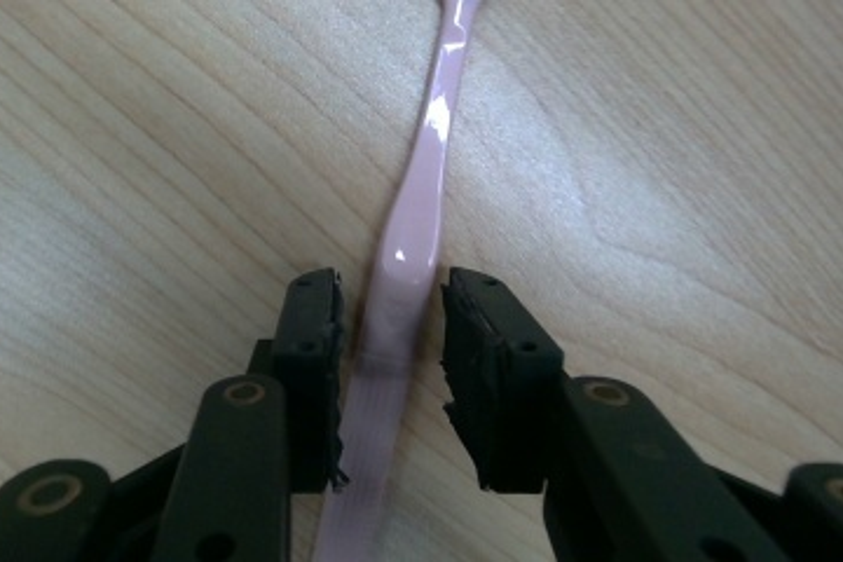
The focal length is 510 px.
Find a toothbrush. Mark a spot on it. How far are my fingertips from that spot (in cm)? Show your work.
Where the fingertips would meet: pixel (388, 310), depth ≈ 11.2 cm
Toothbrush: pixel (406, 263), depth ≈ 11.1 cm
Ahead = object depth - fingertip depth = 11.1 - 11.2 = -0.1 cm
Right of the fingertips ≈ 0.4 cm
Down from the fingertips ≈ -1.0 cm
Total distance = √(ahead² + right² + down²) = √((-0.1)² + 0.4² + (-1.0)²) = 1.1 cm
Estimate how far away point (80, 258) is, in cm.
11.5
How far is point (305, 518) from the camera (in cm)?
12.5
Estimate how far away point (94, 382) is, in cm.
12.0
